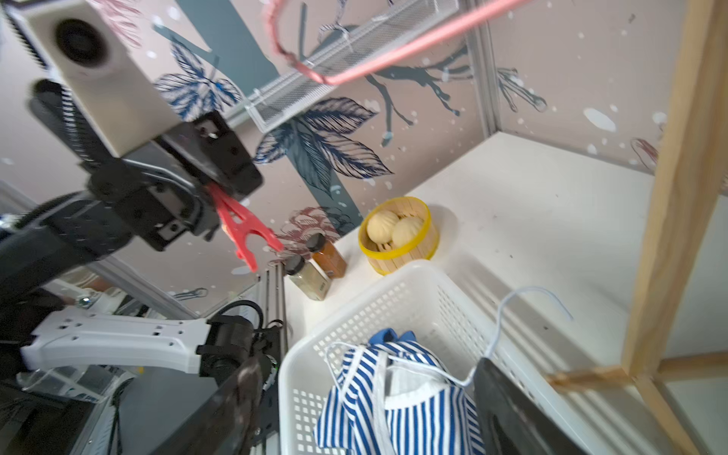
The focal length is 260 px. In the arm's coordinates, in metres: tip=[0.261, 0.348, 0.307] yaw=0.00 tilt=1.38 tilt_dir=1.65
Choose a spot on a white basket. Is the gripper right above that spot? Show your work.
White basket: at (415, 300)
Spot straight below the gripper: below the picture
Gap right in the picture ≈ -0.022 m
Gap up in the picture ≈ 0.200 m
Picture right, in the arm's axes = (cos(yaw), sin(yaw)) = (cos(0.00), sin(0.00)) = (1.000, 0.000)
Picture up, in the arm's axes = (-sin(yaw), cos(yaw)) = (0.000, 1.000)
Move = gap right * picture right + gap up * picture up = -0.022 * (1.000, 0.000) + 0.200 * (0.000, 1.000) = (-0.022, 0.200) m
Target = tip + move = (0.261, 0.348) + (-0.022, 0.200) = (0.239, 0.548) m
Distance to move = sqrt((-0.022)^2 + 0.200^2) = 0.201 m
Lined up (within 0.02 m)? 0.201 >= 0.02, so no
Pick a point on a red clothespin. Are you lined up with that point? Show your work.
Red clothespin: at (248, 220)
Spot straight below the gripper: below the picture
Gap right in the picture ≈ -0.065 m
Gap up in the picture ≈ 0.079 m
Picture right, in the arm's axes = (cos(yaw), sin(yaw)) = (cos(0.00), sin(0.00)) = (1.000, 0.000)
Picture up, in the arm's axes = (-sin(yaw), cos(yaw)) = (0.000, 1.000)
Move = gap right * picture right + gap up * picture up = -0.065 * (1.000, 0.000) + 0.079 * (0.000, 1.000) = (-0.065, 0.079) m
Target = tip + move = (0.261, 0.348) + (-0.065, 0.079) = (0.196, 0.427) m
Distance to move = sqrt((-0.065)^2 + 0.079^2) = 0.102 m
Lined up (within 0.02 m)? 0.102 >= 0.02, so no
